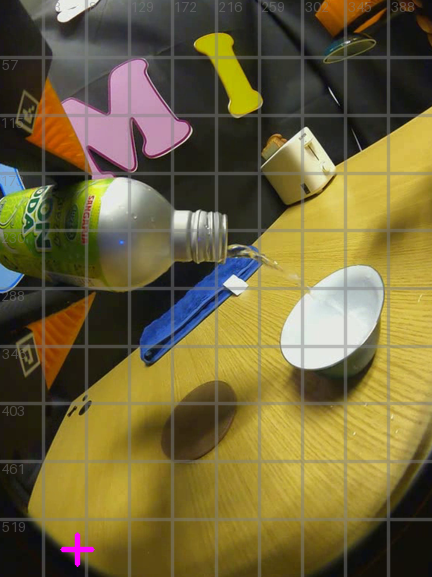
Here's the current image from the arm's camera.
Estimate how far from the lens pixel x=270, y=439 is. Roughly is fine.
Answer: approximately 142 millimeters
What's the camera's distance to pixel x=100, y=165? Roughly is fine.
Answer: approximately 433 millimeters
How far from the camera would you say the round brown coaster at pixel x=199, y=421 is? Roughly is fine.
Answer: approximately 209 millimeters
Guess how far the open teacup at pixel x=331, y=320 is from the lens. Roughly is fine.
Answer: approximately 139 millimeters
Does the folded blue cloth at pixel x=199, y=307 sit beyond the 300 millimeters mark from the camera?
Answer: yes
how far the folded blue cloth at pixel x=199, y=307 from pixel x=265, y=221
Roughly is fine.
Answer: approximately 366 millimeters
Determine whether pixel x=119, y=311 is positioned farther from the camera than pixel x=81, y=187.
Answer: yes
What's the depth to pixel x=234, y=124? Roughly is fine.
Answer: approximately 560 millimeters
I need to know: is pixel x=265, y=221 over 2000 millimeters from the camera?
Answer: no
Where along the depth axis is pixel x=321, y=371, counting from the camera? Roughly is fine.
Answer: approximately 114 millimeters
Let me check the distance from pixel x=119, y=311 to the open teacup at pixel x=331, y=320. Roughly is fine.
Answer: approximately 499 millimeters
